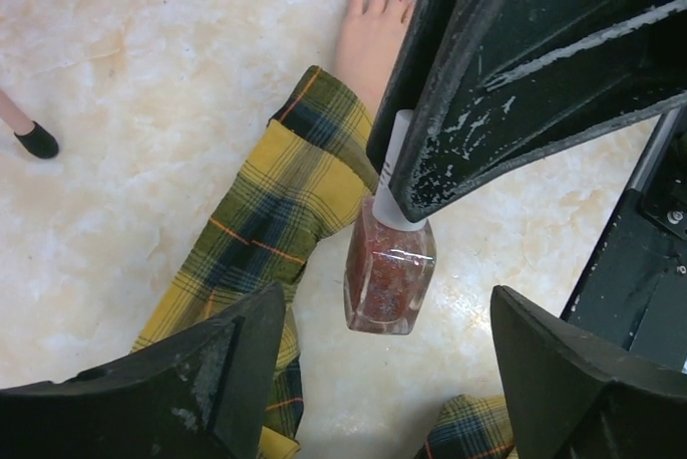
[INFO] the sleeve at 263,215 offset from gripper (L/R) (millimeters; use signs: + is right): -88
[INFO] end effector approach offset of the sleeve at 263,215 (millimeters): 135
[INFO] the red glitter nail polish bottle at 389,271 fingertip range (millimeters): 31
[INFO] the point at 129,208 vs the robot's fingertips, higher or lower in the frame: higher
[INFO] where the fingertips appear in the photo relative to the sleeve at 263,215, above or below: below
